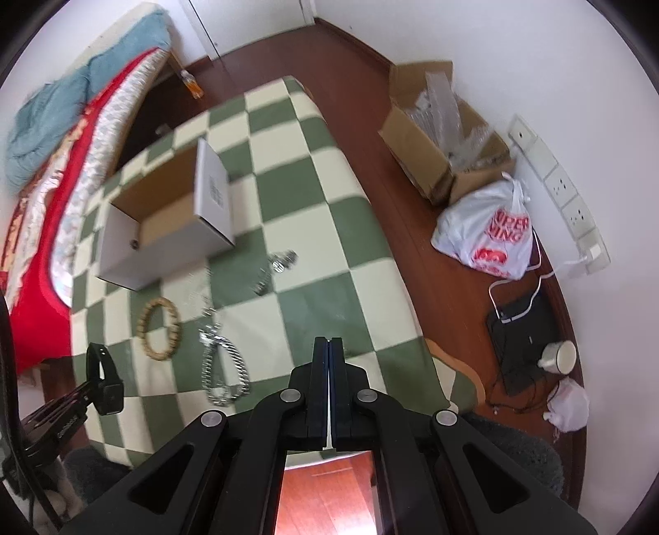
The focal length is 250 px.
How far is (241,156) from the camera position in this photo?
0.308 meters

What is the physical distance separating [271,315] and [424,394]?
0.163m

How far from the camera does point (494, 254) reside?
0.526 m

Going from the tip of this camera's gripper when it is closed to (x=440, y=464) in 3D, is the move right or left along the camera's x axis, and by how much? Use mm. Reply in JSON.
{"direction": "right", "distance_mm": 29}

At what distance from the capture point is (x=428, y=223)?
0.707 m

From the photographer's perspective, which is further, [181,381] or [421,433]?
[181,381]

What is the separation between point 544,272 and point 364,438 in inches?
32.21

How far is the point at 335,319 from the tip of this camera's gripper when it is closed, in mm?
102

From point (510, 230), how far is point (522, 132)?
0.989 feet

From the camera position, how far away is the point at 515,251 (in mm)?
498

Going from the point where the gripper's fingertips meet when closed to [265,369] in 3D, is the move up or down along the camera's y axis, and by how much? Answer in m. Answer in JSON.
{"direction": "down", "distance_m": 0.050}

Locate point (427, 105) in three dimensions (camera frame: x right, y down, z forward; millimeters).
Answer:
(324, -565, 637)

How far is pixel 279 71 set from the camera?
42.68 inches

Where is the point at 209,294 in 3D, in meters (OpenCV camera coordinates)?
(-0.130, 0.016, 0.258)

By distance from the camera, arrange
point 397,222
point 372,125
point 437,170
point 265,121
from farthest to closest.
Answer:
point 372,125 > point 397,222 > point 437,170 > point 265,121

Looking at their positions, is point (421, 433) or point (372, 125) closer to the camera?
point (421, 433)

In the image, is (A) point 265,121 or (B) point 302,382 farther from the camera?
(A) point 265,121

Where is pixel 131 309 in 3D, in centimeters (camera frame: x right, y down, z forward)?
(-27.2, 4.1, 27.2)

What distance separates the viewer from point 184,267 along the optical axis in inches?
10.74

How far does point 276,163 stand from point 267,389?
0.856 ft

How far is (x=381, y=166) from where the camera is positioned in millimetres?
788

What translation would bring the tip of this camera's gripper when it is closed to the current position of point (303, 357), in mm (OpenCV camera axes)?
(-23, 35, 97)

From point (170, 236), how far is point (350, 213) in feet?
0.611

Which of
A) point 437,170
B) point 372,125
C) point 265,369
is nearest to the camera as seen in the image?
point 265,369

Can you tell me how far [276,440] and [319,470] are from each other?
2.275 feet

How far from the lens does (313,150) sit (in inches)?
11.42

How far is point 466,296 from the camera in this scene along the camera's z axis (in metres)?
0.628
